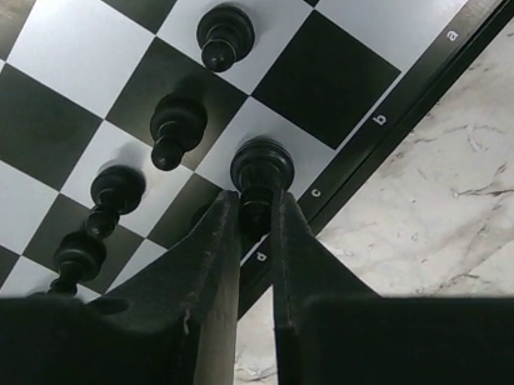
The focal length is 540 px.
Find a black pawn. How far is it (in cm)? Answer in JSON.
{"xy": [178, 121], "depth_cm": 15.6}
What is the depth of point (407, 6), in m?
0.147
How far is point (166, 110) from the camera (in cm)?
15.7
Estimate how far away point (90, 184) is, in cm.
16.9
